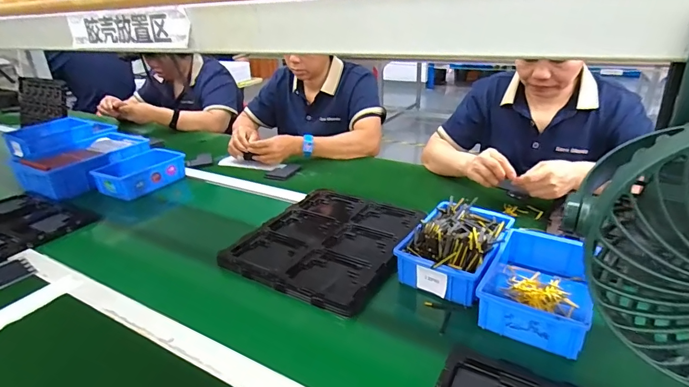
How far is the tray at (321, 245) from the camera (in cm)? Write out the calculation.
Edge pixels: (219, 251), (362, 309)
True size ≈ 29.3 cm
Size in the image = √((362 - 219)² + (309 - 251)²) = 154 px
Focal length ≈ 410 px
Distance = focal length · true size / size in the image = 410 · 29.3 / 154 = 78.0 cm
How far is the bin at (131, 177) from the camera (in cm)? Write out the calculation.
Edge pixels: (97, 190), (185, 158)
True size ≈ 24.5 cm
Size in the image = √((185 - 97)² + (190 - 158)²) = 94 px
Distance = focal length · true size / size in the image = 410 · 24.5 / 94 = 106.9 cm
